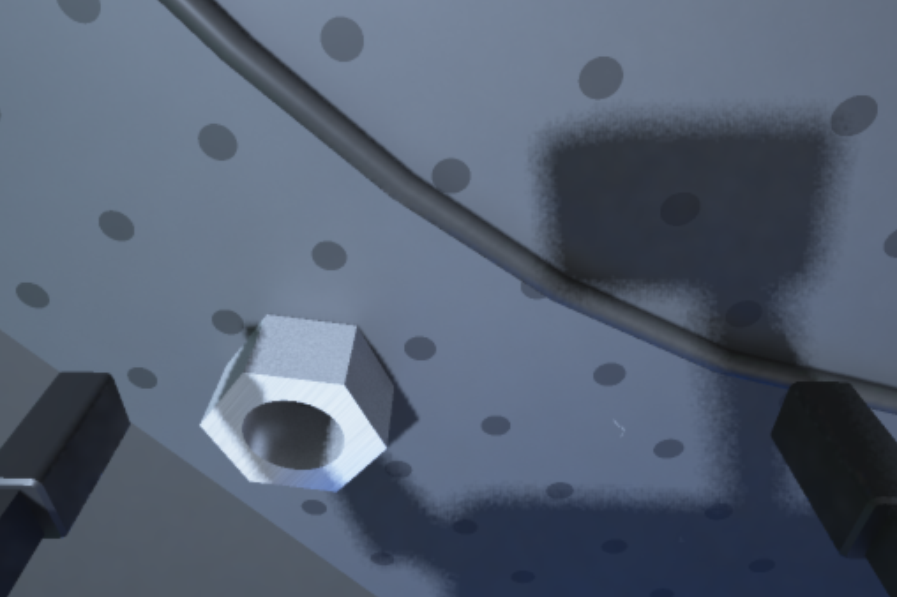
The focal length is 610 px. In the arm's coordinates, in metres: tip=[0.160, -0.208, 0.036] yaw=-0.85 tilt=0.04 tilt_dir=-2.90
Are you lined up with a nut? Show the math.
Nut: pixel (295, 430)
Where the gripper would land: (447, 258)
Offset right in the picture ~ -0.032 m
Offset up in the picture ~ -0.041 m
Picture right, in the arm's axes = (cos(yaw), sin(yaw)) = (cos(-0.85), sin(-0.85)) = (0.660, -0.751)
Picture up, in the arm's axes = (-sin(yaw), cos(yaw)) = (0.751, 0.660)
Move = offset right * picture right + offset up * picture up = -0.032 * (0.660, -0.751) + (-0.041) * (0.751, 0.660) = (-0.052, -0.003) m
Target = tip + move = (0.160, -0.208) + (-0.052, -0.003) = (0.108, -0.211) m
Distance to move = sqrt((-0.052)**2 + (-0.003)**2) = 0.052 m
Lined up (within 0.02 m)? 0.052 >= 0.02, so no
